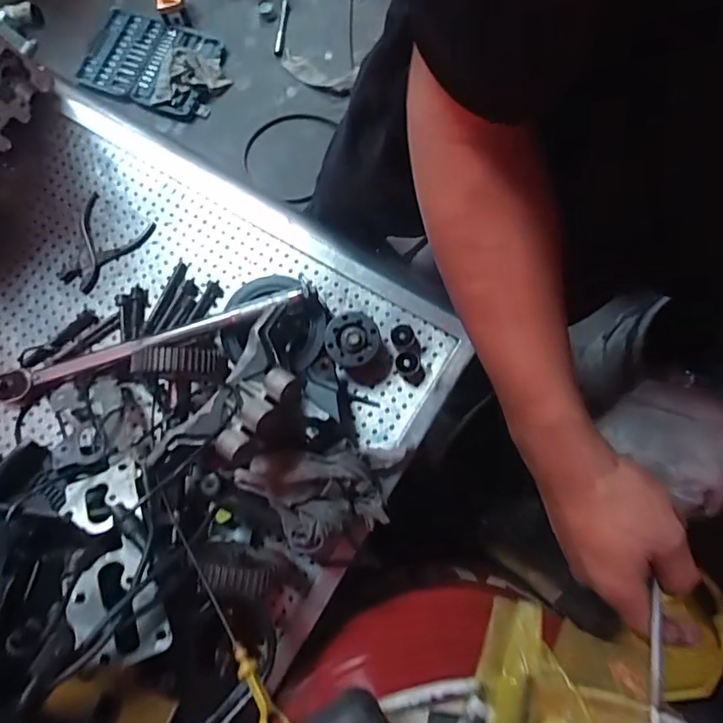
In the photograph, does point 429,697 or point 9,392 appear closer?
point 429,697

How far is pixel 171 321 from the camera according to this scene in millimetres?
718

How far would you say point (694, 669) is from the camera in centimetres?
108.5

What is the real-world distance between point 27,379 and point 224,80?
121.6 centimetres

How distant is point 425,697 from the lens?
1.327 feet

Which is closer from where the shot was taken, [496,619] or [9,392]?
[496,619]

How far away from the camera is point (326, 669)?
571 millimetres

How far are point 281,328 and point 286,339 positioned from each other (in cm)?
1.6

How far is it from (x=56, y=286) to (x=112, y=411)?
0.773 ft

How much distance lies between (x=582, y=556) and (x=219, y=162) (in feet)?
4.720

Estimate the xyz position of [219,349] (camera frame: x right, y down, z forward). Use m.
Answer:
(-0.200, -0.017, 0.728)

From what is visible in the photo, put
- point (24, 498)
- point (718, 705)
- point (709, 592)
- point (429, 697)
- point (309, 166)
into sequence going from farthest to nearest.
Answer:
point (309, 166) → point (709, 592) → point (718, 705) → point (24, 498) → point (429, 697)

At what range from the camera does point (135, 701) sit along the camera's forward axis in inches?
19.65

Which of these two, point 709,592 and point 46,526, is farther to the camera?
point 709,592

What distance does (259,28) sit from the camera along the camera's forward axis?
157.3 centimetres

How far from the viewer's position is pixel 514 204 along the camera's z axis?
0.289 m

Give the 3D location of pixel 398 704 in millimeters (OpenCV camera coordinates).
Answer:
(28, 256, 401)

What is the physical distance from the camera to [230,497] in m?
0.614

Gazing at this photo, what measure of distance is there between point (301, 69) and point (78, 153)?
1015 millimetres

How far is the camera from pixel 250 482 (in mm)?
586

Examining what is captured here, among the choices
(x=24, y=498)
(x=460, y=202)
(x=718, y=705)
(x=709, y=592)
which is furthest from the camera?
(x=709, y=592)

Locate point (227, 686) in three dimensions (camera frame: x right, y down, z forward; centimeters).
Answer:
(-13.9, 33.7, 55.3)

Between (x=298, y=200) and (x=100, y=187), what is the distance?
0.746 m
